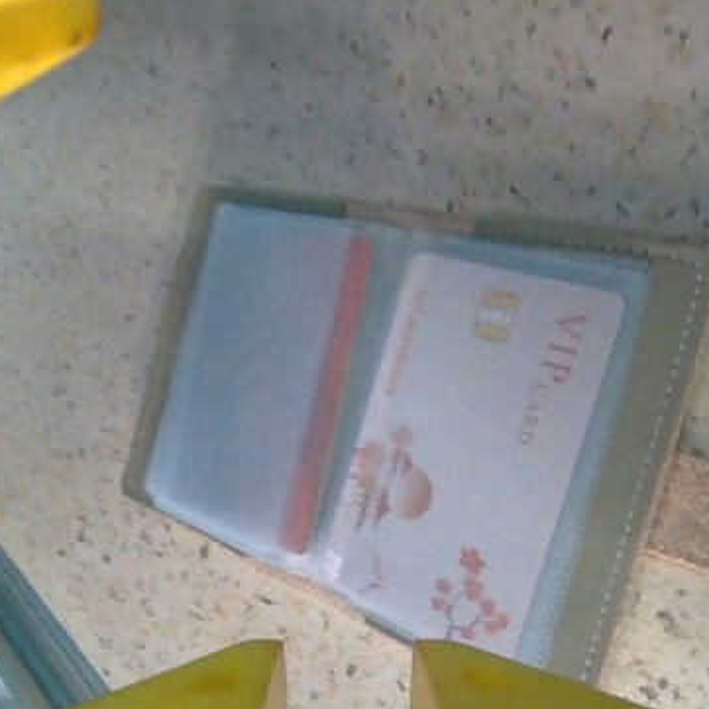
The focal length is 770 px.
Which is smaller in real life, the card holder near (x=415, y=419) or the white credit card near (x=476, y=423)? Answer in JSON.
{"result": "white credit card"}

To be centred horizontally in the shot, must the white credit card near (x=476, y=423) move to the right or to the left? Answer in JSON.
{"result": "left"}

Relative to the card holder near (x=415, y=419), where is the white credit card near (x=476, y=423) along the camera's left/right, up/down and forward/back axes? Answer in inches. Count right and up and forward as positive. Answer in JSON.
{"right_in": 0.5, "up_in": 0.0, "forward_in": -0.4}

